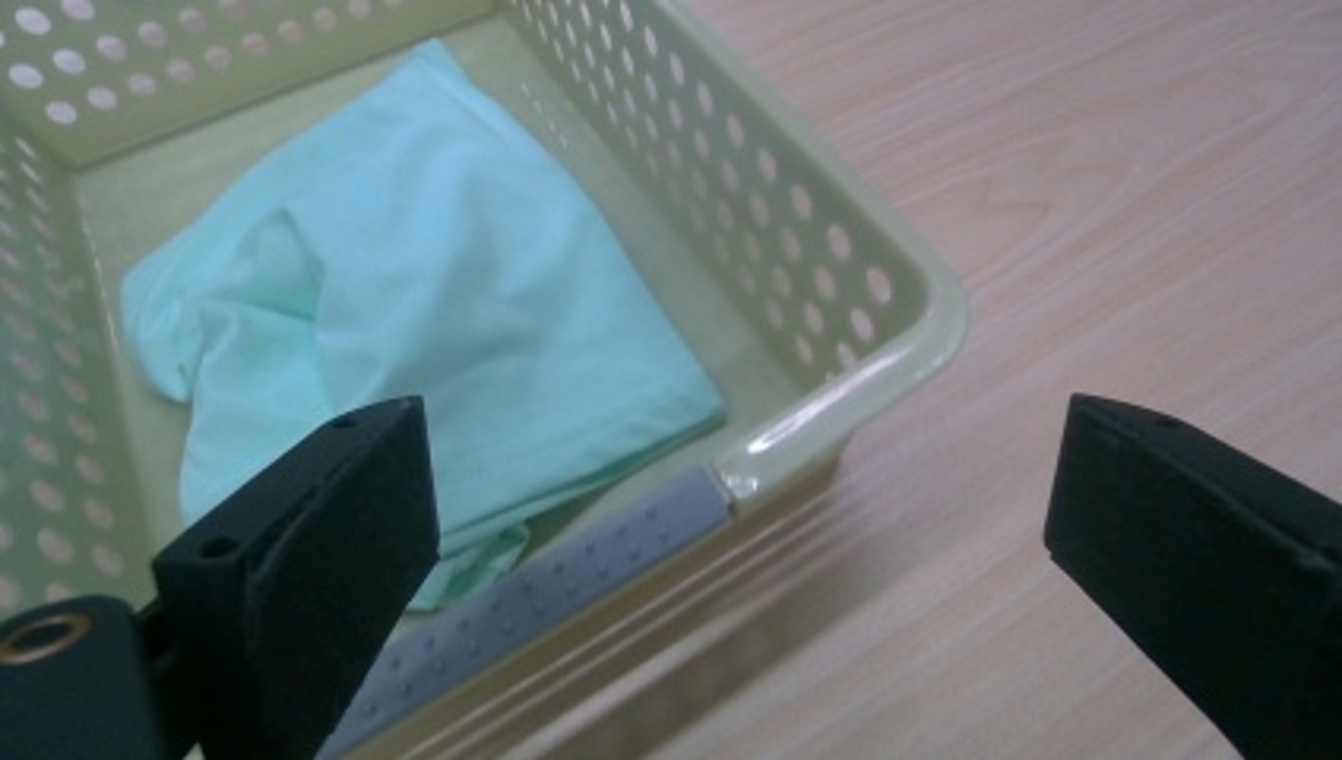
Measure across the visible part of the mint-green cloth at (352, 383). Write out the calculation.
Real span ≈ 14.9 cm
Edges: (180, 504), (596, 215)
Span in the image = √((596 - 180)² + (504 - 215)²) = 507 px
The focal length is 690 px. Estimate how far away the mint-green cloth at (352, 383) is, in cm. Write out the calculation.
Depth = focal length × real span / span in the image = 690 × 14.9 / 507 = 20.3 cm
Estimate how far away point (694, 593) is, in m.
0.20
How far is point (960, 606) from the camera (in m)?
0.19
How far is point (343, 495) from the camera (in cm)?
7.2
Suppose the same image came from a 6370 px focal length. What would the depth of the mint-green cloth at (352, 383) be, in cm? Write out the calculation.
Depth = focal length × real span / span in the image = 6370 × 14.9 / 507 = 187.2 cm
